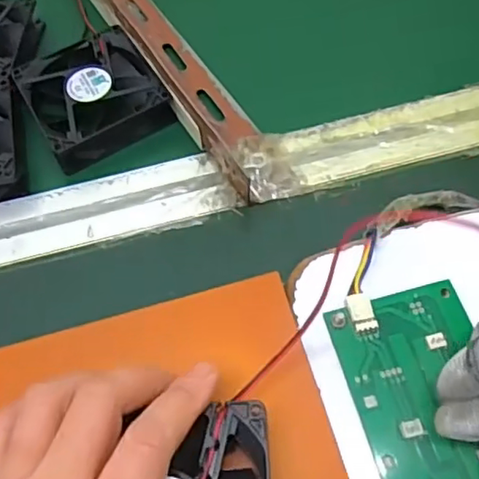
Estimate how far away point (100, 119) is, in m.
0.369
